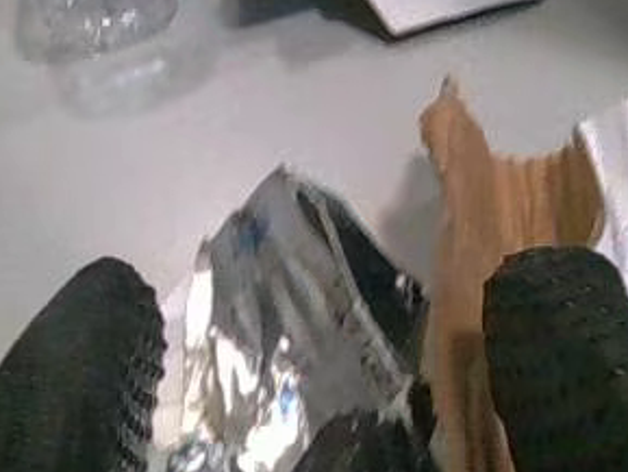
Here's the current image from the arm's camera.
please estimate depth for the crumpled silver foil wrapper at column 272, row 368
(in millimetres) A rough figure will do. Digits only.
135
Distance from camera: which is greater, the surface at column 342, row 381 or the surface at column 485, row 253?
surface at column 485, row 253
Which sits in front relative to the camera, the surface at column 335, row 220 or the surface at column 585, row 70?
surface at column 335, row 220
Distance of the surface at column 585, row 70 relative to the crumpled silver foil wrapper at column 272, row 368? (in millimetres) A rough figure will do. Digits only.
138
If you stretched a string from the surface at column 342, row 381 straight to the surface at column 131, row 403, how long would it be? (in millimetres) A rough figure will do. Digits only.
44
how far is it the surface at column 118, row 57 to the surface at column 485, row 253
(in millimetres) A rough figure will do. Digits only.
168
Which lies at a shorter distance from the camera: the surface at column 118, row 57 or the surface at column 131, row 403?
surface at column 131, row 403
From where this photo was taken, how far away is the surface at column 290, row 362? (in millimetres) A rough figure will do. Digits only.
135
